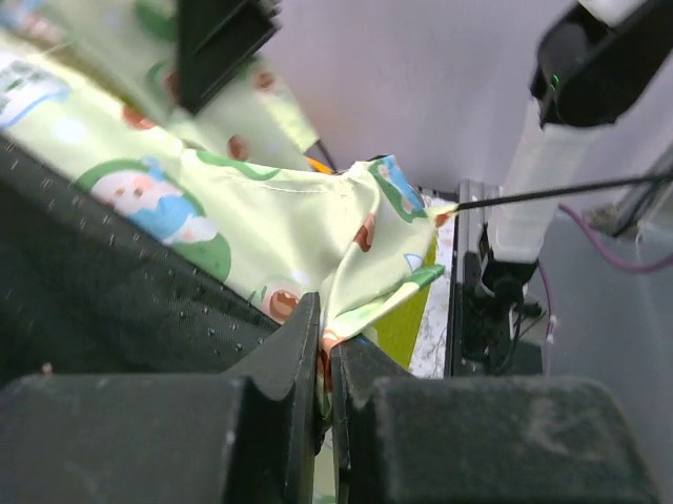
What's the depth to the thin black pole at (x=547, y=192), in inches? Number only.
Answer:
16.8
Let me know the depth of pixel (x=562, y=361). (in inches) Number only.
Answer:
23.4
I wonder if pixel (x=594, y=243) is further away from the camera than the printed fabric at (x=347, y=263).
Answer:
yes
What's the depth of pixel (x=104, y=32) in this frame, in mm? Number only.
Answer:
231
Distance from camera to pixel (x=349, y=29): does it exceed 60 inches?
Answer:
no
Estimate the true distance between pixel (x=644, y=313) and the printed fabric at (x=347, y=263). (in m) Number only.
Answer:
0.749
